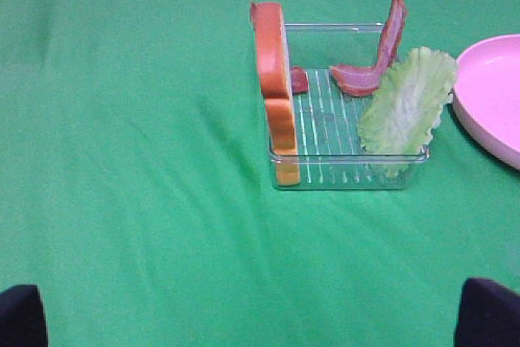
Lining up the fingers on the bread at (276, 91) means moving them two centimetres to the right and zero centimetres up.
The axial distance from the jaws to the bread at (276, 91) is twenty-seven centimetres.
